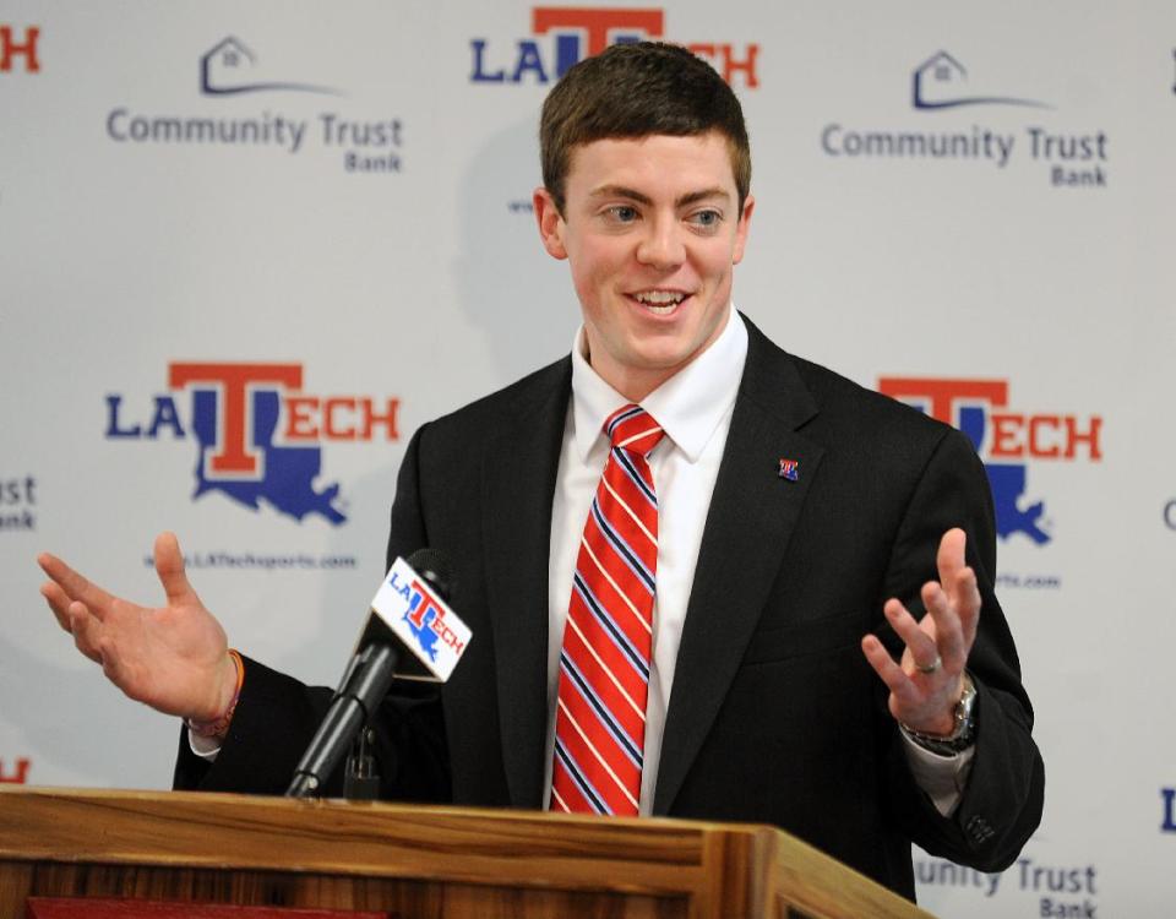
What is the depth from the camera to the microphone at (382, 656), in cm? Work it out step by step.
Edge pixels: (426, 550), (301, 798)
True size across the line of sight ~ 18.7 cm
Apparent size = sqrt((426 - 301)**2 + (798 - 550)**2) = 278 px
Focal length ~ 8850 px
Distance from the camera = focal length * true size / apparent size = 8850 * 18.7 / 278 = 595.3 cm
